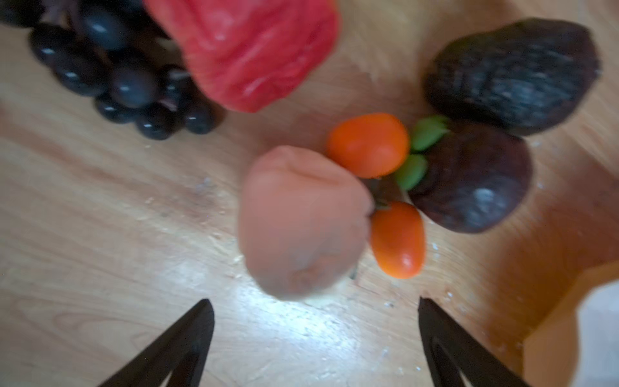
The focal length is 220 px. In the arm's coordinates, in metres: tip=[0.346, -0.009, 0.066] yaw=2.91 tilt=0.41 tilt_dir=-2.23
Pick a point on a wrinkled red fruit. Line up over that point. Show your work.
Wrinkled red fruit: at (252, 46)
Spot straight below the gripper: (297, 257)
Gap right in the image ≈ -0.023 m
Gap up in the image ≈ 0.098 m
Image right, in the arm's axes = (cos(yaw), sin(yaw)) = (cos(2.91), sin(2.91)) = (-0.973, 0.230)
Image up, in the arm's axes = (-sin(yaw), cos(yaw)) = (-0.230, -0.973)
Move = gap right × image right + gap up × image up = -0.023 × (-0.973, 0.230) + 0.098 × (-0.230, -0.973) = (0.000, -0.101) m
Target = tip + move = (0.346, -0.009) + (0.000, -0.101) = (0.346, -0.110) m
Distance to move = √(0.000² + (-0.101)²) = 0.101 m
Lined up to begin with (within 0.02 m)? 0.101 ≥ 0.02, so no
